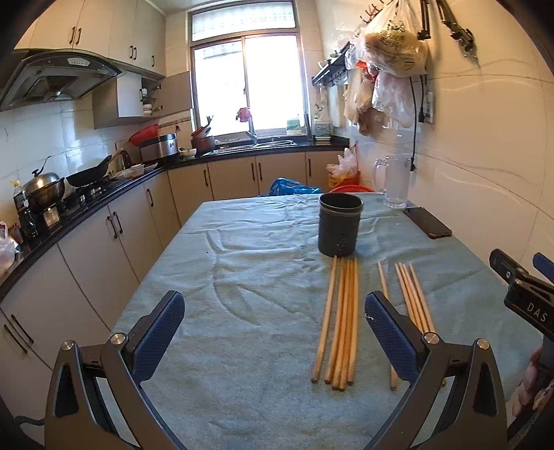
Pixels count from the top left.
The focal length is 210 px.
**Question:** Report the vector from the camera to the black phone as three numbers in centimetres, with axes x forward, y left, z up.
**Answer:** 45.8, -40.4, 2.5

